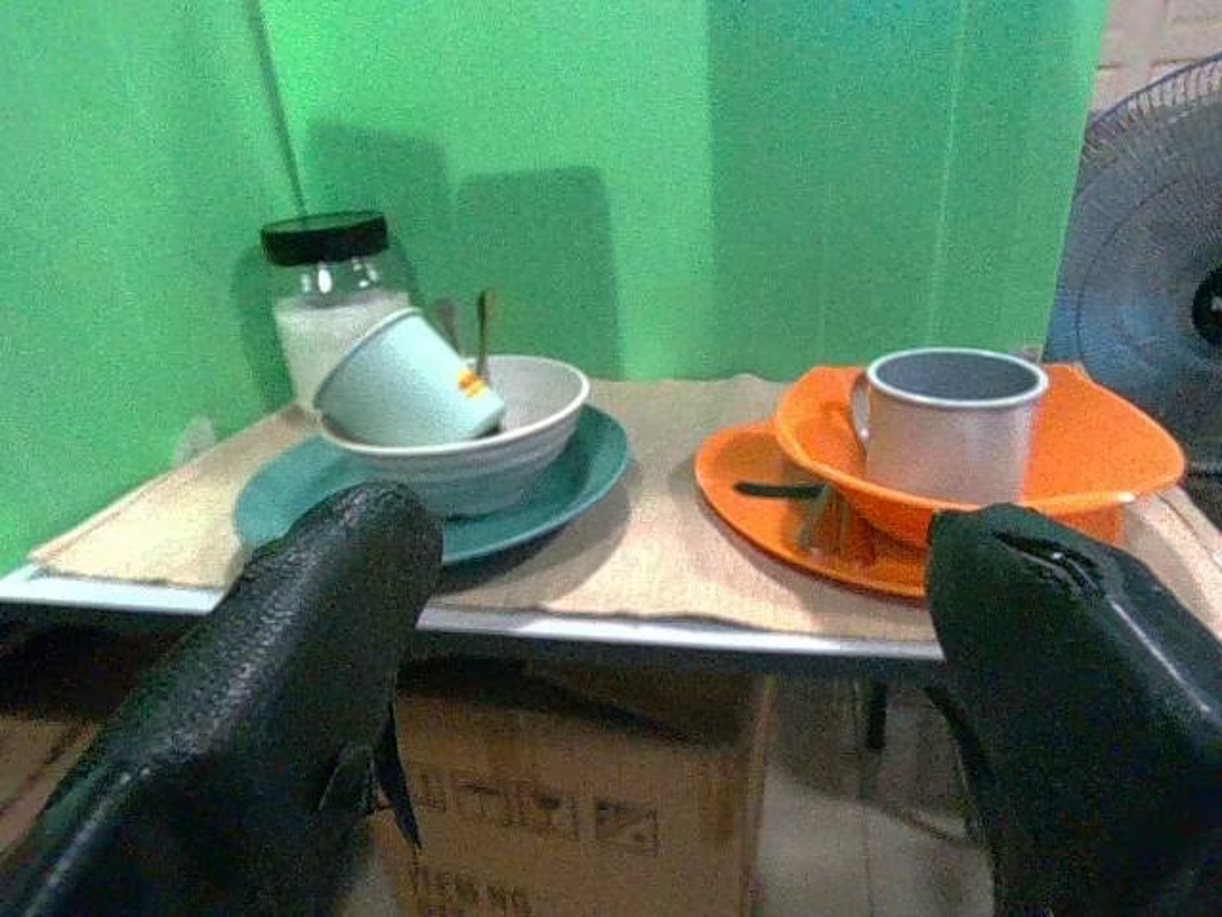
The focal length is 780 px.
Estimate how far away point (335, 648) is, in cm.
7.1
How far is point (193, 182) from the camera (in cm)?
54.1
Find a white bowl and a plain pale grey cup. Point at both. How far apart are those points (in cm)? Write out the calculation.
White bowl: at (472, 476), depth: about 39.9 cm
Plain pale grey cup: at (944, 415), depth: about 34.9 cm
Difference in the image plane: about 22.2 cm
Depth difference = 39.9 - 34.9 = 5.0 cm
Distance = sqrt(difference in the image plane^2 + depth difference^2) = sqrt(22.2^2 + 5.0^2) = 22.8 cm
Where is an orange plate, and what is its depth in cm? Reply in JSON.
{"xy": [1100, 453], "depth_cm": 38.1}
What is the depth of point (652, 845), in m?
0.593
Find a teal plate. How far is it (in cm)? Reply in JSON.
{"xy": [308, 472], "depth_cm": 47.3}
